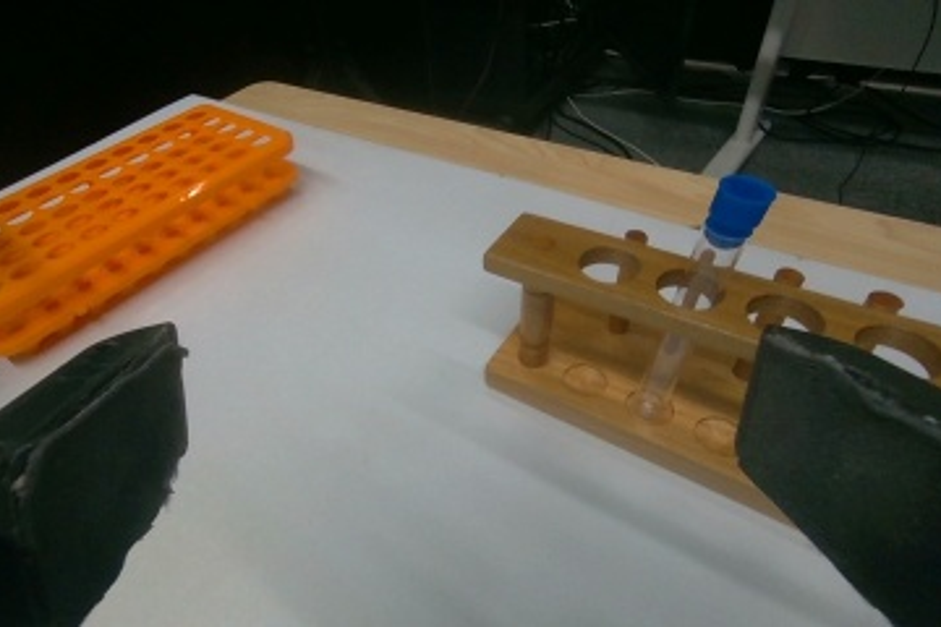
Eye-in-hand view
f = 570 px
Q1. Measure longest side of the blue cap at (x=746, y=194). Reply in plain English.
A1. 2.3 cm.

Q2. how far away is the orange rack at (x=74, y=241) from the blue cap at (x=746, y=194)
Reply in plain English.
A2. Around 35.6 cm, point to point.

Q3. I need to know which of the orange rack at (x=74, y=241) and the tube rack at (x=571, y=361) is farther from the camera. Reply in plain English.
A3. The orange rack lies farther out.

